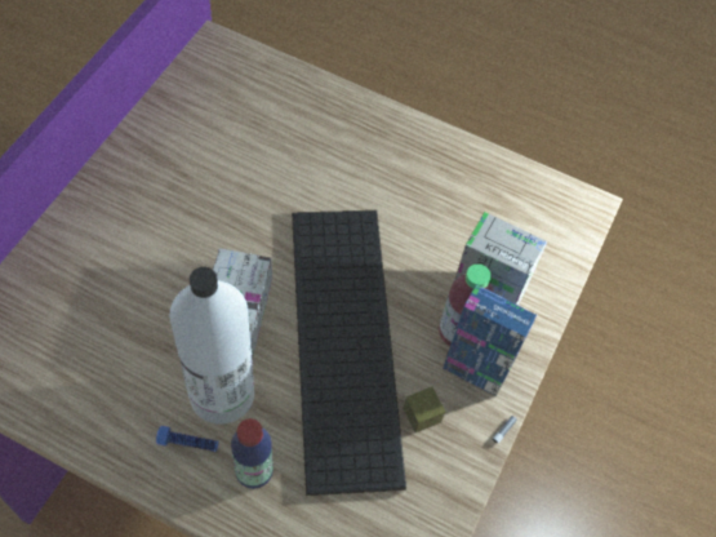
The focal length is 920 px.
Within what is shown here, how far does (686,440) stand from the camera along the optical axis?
79.35 inches

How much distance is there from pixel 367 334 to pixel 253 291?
0.170m

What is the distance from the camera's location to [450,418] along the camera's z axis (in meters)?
1.248

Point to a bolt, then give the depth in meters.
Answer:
(185, 439), 1.189 meters

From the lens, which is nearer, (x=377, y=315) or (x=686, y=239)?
(x=377, y=315)

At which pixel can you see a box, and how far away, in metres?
[488,340], 1.161 metres

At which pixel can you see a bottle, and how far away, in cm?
(252,455), 108.5 cm

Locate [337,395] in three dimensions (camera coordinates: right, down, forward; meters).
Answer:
(-0.028, 0.171, 1.236)

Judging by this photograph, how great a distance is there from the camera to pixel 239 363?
3.589 feet

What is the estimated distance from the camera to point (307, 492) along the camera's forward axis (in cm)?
117.0

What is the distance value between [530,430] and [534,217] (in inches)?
28.69

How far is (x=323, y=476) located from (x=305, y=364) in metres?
0.161

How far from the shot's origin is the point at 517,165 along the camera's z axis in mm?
1477

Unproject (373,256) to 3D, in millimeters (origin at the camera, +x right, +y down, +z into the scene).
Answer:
(23, -18, 1353)

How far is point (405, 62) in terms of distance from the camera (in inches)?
99.76

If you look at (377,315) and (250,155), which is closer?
(377,315)

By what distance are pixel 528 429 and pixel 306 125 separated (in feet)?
2.955

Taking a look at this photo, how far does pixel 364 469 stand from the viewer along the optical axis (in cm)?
118.9

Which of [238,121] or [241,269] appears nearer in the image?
[241,269]

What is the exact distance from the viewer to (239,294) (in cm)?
105.0
